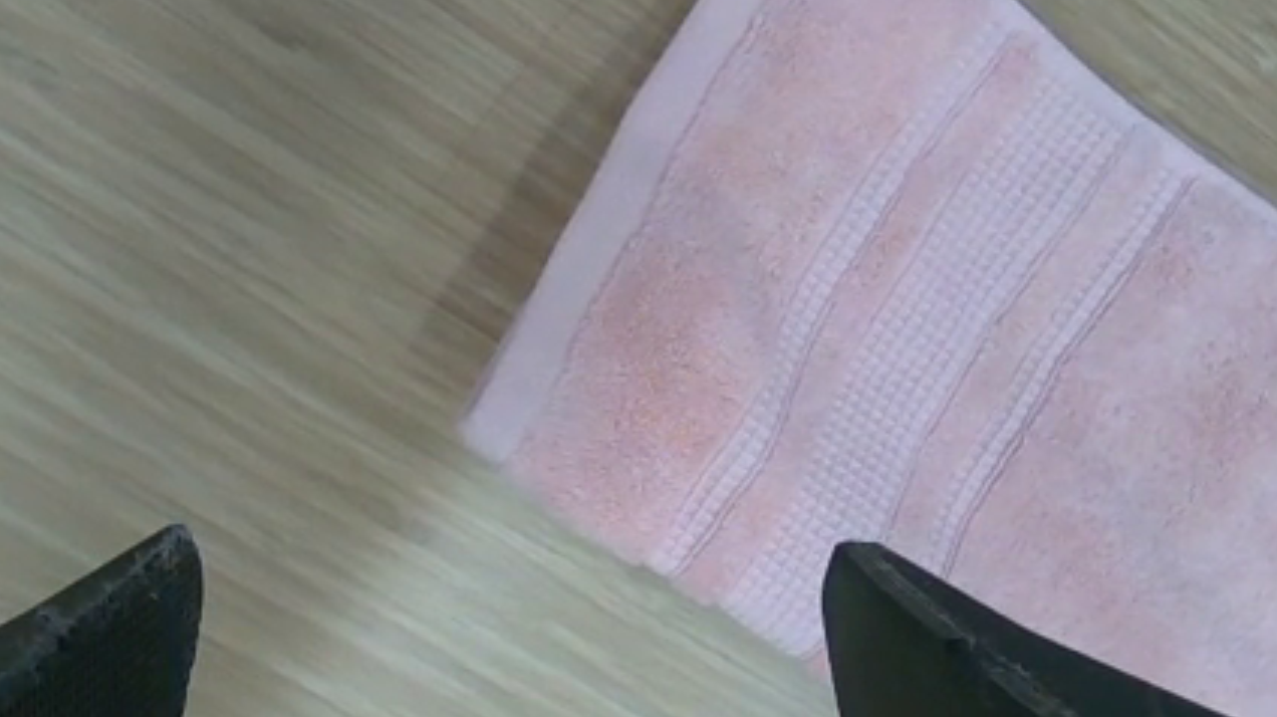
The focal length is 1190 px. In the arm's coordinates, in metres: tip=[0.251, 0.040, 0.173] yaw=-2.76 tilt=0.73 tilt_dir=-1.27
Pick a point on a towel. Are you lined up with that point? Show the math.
Towel: at (886, 281)
Where the gripper would land if lowered straight down: (487, 399)
Gap right in the image ~ 0.105 m
Gap up in the image ~ 0.029 m
Image right, in the arm's axes = (cos(yaw), sin(yaw)) = (cos(-2.76), sin(-2.76)) = (-0.928, -0.372)
Image up, in the arm's axes = (-sin(yaw), cos(yaw)) = (0.372, -0.928)
Move = gap right * image right + gap up * image up = 0.105 * (-0.928, -0.372) + 0.029 * (0.372, -0.928) = (-0.087, -0.066) m
Target = tip + move = (0.251, 0.040) + (-0.087, -0.066) = (0.164, -0.026) m
Distance to move = sqrt((-0.087)**2 + (-0.066)**2) = 0.109 m
Lined up (within 0.02 m)? 0.109 >= 0.02, so no
